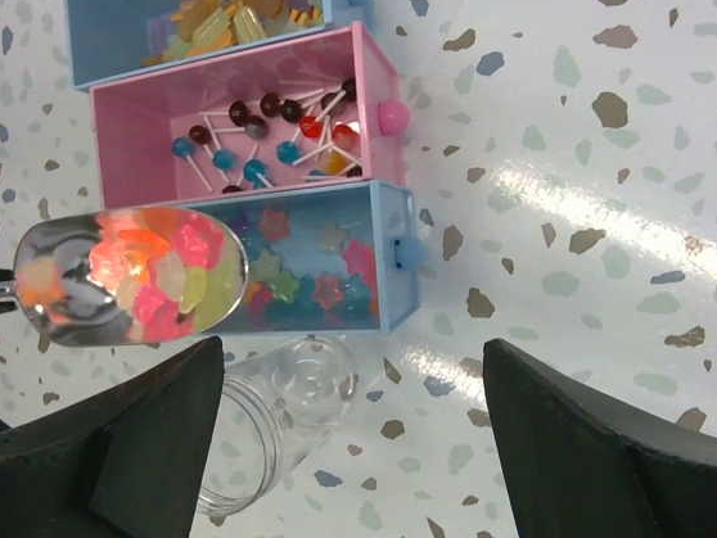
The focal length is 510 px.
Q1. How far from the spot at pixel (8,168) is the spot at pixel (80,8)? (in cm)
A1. About 18.2cm

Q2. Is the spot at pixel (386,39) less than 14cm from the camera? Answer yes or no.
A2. No

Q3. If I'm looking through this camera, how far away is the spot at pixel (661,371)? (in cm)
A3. About 27.1cm

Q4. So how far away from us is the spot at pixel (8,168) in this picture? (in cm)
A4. About 41.6cm

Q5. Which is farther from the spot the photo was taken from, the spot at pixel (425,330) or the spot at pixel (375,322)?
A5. The spot at pixel (425,330)

